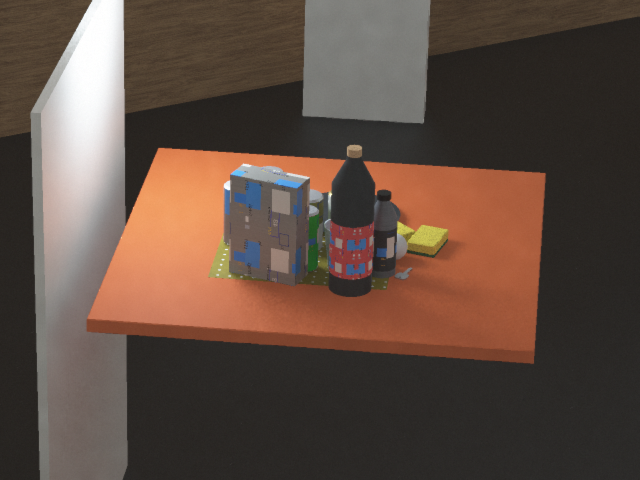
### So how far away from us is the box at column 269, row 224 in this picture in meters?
5.14 m.

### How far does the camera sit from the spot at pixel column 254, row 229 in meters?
5.16 m.

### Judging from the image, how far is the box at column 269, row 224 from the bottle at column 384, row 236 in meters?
0.24 m.

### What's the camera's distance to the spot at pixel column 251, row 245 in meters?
5.18 m.

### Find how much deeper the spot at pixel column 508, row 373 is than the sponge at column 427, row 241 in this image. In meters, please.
1.35 m.

